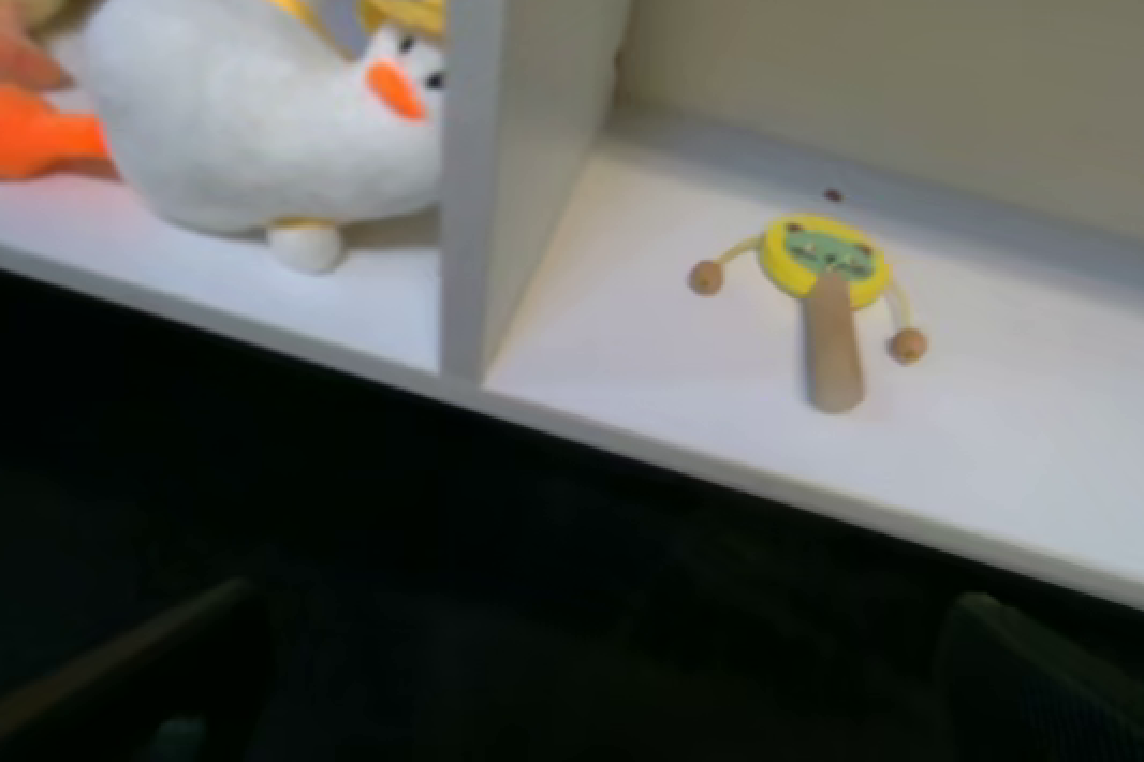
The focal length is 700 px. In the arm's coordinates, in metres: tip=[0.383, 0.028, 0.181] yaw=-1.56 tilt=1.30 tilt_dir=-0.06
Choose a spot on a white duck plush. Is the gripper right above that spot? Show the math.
White duck plush: at (245, 119)
Where the gripper would land: below the picture
Error right in the picture: about -0.116 m
Error up in the picture: about 0.157 m
Picture right, in the arm's axes = (cos(yaw), sin(yaw)) = (cos(-1.56), sin(-1.56)) = (0.011, -1.000)
Picture up, in the arm's axes = (-sin(yaw), cos(yaw)) = (1.000, 0.011)
Move = error right * picture right + error up * picture up = -0.116 * (0.011, -1.000) + 0.157 * (1.000, 0.011) = (0.156, 0.118) m
Target = tip + move = (0.383, 0.028) + (0.156, 0.118) = (0.539, 0.146) m
Length of the move = sqrt(0.156^2 + 0.118^2) = 0.196 m
Lined up (within 0.02 m)? 0.196 >= 0.02, so no
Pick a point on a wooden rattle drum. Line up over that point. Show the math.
Wooden rattle drum: at (825, 290)
Where the gripper would land: below the picture
Error right in the picture: about 0.104 m
Error up in the picture: about 0.189 m
Picture right, in the arm's axes = (cos(yaw), sin(yaw)) = (cos(-1.56), sin(-1.56)) = (0.011, -1.000)
Picture up, in the arm's axes = (-sin(yaw), cos(yaw)) = (1.000, 0.011)
Move = error right * picture right + error up * picture up = 0.104 * (0.011, -1.000) + 0.189 * (1.000, 0.011) = (0.190, -0.102) m
Target = tip + move = (0.383, 0.028) + (0.190, -0.102) = (0.573, -0.074) m
Length of the move = sqrt(0.190^2 + (-0.102)^2) = 0.216 m
Lined up already (within 0.02 m)? 0.216 >= 0.02, so no
